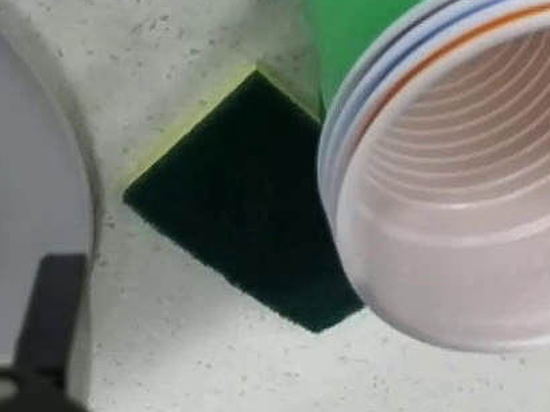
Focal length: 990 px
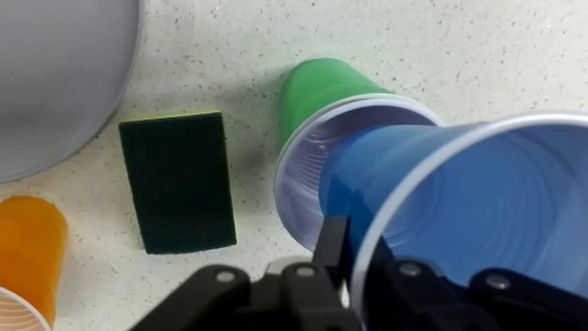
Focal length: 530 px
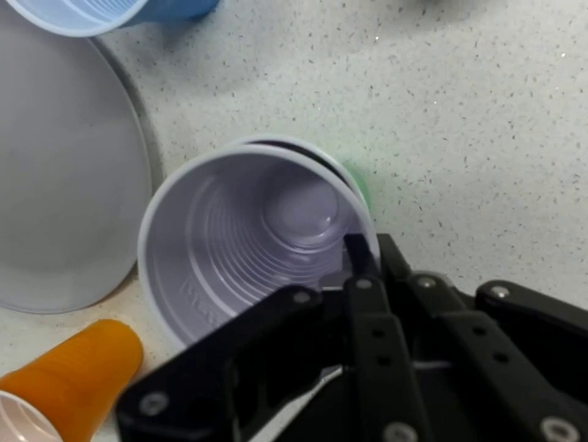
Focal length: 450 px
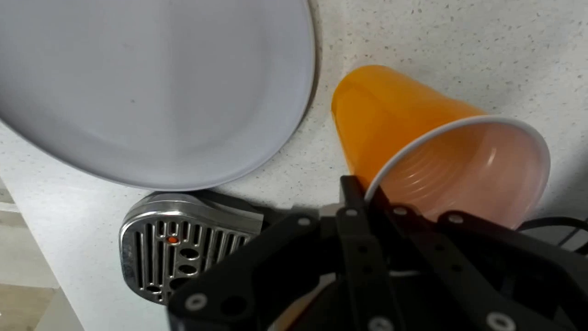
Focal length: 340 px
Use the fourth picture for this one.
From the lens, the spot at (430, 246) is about 10 cm away.
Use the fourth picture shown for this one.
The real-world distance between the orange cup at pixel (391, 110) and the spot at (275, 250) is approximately 9 cm.
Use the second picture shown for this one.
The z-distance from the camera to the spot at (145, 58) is 35 cm.
